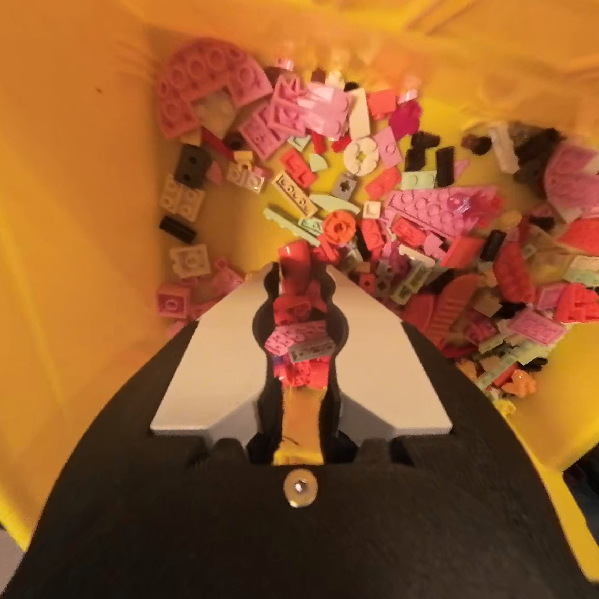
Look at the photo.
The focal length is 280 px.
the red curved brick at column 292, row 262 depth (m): 0.142
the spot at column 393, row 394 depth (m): 0.071
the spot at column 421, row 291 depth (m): 0.162
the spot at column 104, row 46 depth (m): 0.084
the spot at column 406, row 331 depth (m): 0.091
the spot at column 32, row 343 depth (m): 0.085
